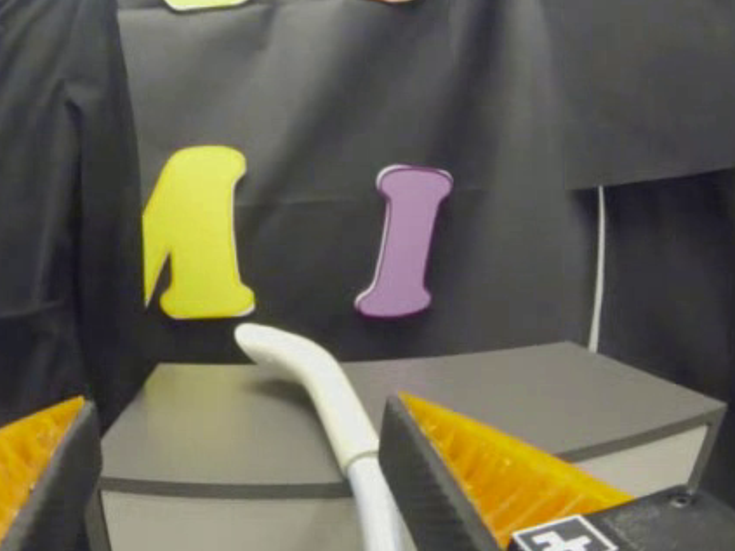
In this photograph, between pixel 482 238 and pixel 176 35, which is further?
pixel 482 238

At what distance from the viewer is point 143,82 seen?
84.3cm

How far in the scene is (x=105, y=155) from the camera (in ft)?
1.40

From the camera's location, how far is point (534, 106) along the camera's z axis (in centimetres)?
97.9

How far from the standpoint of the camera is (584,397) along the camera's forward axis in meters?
0.49

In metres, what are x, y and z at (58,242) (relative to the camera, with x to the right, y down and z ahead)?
(-0.245, -0.024, 0.399)

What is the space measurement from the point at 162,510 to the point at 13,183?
314mm

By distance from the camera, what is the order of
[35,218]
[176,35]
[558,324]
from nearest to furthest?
[35,218] → [176,35] → [558,324]

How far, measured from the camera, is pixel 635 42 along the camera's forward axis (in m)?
0.75

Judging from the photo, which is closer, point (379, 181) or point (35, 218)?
point (35, 218)

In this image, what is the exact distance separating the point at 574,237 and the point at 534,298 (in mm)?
149

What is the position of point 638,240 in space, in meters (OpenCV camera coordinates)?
(0.479, -0.047, 0.895)

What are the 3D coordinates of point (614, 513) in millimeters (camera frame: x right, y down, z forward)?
(48, 52, 86)

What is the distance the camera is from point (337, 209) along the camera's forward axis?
96.9 centimetres

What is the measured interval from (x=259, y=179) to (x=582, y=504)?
2.895ft

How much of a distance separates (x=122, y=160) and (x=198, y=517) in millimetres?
346

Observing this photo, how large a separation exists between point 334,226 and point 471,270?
0.28 metres

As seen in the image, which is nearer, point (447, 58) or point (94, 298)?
point (94, 298)

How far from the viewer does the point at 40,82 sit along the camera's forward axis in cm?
39.0

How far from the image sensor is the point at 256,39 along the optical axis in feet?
2.90

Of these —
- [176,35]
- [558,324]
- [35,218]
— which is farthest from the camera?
[558,324]

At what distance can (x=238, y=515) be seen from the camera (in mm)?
330

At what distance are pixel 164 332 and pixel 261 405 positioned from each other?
452mm
